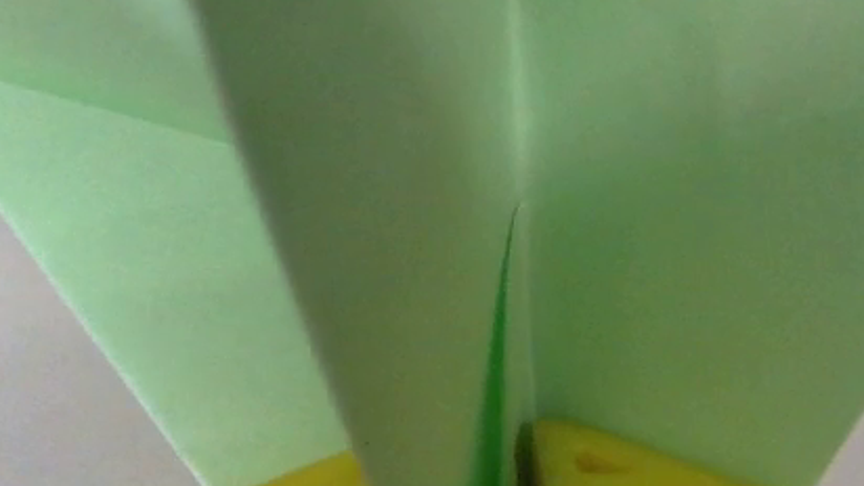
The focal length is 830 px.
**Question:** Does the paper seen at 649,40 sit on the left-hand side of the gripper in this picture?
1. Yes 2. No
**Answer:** 2

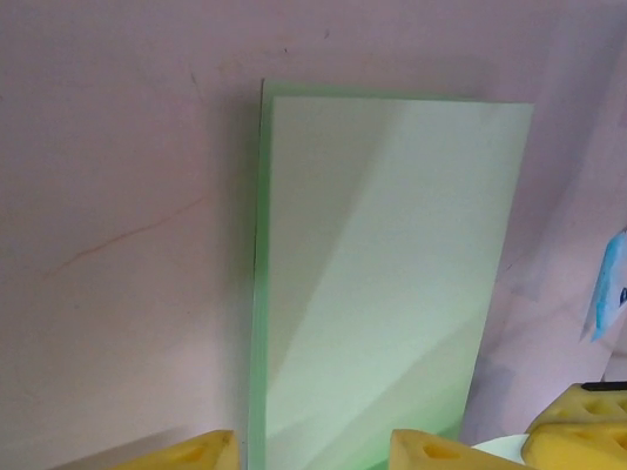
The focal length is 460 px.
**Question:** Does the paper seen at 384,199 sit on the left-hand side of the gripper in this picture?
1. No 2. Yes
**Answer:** 1

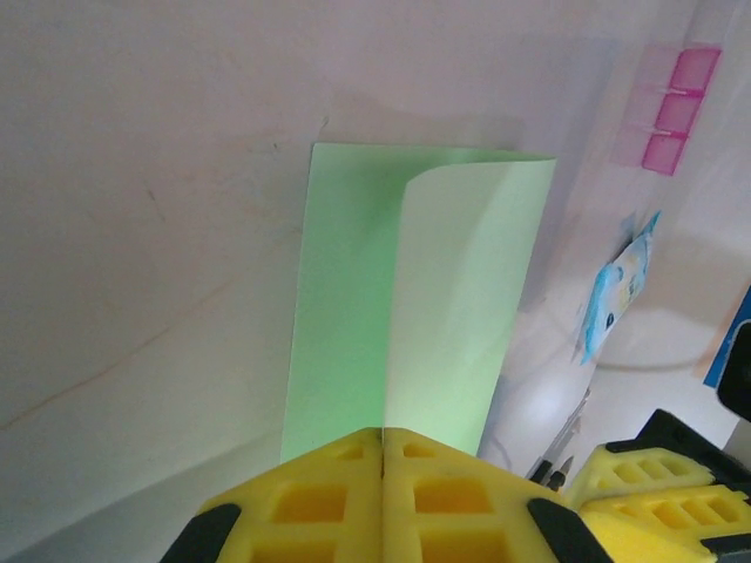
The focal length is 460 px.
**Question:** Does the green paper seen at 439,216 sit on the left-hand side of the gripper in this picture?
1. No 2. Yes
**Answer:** 1

